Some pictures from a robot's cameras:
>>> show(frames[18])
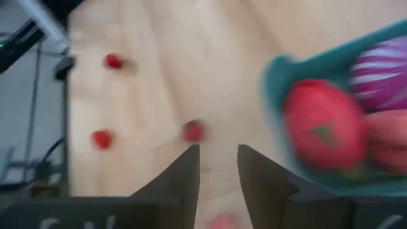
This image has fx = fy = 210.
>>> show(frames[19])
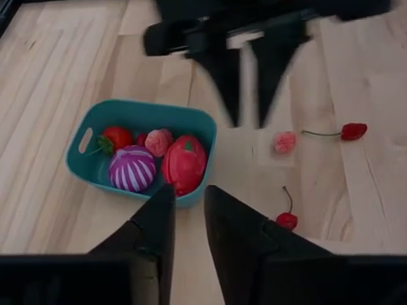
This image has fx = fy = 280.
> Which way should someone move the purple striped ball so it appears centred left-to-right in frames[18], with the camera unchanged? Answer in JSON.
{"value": "left"}
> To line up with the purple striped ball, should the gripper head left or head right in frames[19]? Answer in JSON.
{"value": "left"}
